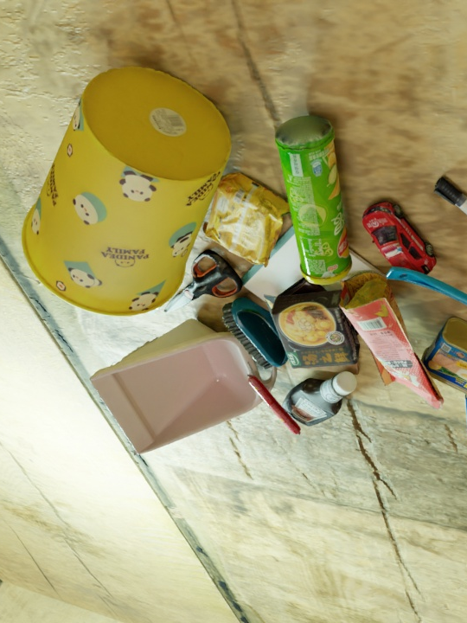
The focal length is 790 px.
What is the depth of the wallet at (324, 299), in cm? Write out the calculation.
Edge pixels: (271, 309), (345, 320)
True size: about 11.1 cm
Size in the image = sqrt((345 - 271)^2 + (320 - 309)^2) = 75 px
Distance from the camera = focal length * true size / size in the image = 790 * 11.1 / 75 = 116.9 cm
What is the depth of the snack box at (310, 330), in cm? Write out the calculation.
Edge pixels: (301, 280), (301, 368)
True size: about 13.0 cm
Size in the image = 368 - 280 = 88 px
Distance from the camera = focal length * true size / size in the image = 790 * 13.0 / 88 = 116.7 cm
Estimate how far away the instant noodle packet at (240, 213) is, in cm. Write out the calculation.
Edge pixels: (212, 202), (281, 234)
True size: about 10.5 cm
Size in the image = sqrt((281 - 212)^2 + (234 - 202)^2) = 76 px
Distance from the camera = focal length * true size / size in the image = 790 * 10.5 / 76 = 109.1 cm
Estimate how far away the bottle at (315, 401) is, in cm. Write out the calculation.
Edge pixels: (287, 412), (356, 378)
True size: about 13.0 cm
Size in the image = sqrt((356 - 287)^2 + (412 - 378)^2) = 77 px
Distance from the camera = focal length * true size / size in the image = 790 * 13.0 / 77 = 133.4 cm
